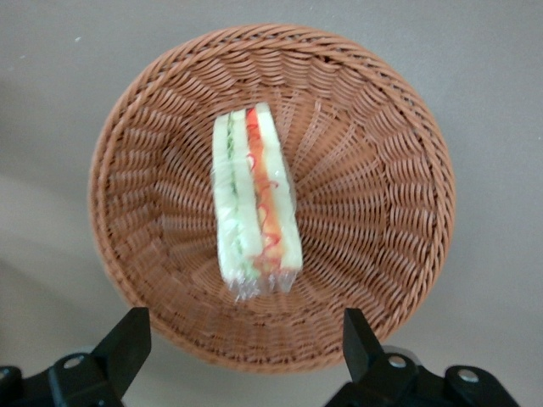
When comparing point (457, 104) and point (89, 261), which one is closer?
point (457, 104)

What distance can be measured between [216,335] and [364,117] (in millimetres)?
238

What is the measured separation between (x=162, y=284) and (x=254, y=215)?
15.5 centimetres

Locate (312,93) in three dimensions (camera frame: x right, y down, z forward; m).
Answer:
(0.033, -0.096, 0.276)

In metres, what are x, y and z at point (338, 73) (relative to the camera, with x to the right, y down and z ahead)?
(0.049, -0.100, 0.244)

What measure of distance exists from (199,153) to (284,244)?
139 millimetres

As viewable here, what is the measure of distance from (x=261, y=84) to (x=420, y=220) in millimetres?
174

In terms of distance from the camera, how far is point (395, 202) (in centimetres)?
29.3

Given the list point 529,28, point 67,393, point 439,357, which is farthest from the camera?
point 439,357

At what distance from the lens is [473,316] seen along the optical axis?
0.33 metres

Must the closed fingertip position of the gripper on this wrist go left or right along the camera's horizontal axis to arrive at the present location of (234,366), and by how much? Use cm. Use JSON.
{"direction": "left", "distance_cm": 2.4}

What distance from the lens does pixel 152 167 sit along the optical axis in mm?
301

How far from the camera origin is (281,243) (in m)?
0.20

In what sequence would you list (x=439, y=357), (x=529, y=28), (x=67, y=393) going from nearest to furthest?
1. (x=67, y=393)
2. (x=529, y=28)
3. (x=439, y=357)

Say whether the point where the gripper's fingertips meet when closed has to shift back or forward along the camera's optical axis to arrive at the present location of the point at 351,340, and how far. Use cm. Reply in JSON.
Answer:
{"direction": "back", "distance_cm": 3.3}

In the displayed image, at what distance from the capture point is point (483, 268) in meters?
0.32

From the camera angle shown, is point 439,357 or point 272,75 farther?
point 439,357

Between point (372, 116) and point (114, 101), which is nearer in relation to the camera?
point (372, 116)

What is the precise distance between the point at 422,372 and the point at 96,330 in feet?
1.24

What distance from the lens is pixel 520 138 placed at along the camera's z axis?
28.2 centimetres

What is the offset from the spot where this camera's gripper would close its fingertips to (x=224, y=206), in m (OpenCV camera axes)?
(-0.020, -0.053, 0.052)

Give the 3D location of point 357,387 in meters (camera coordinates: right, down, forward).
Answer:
(0.022, 0.047, 0.087)

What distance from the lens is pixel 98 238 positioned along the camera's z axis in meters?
0.28

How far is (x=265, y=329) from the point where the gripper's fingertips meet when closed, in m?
0.17

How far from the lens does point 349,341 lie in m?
0.13

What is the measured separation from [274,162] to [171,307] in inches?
6.89

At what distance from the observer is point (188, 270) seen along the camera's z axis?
1.074ft
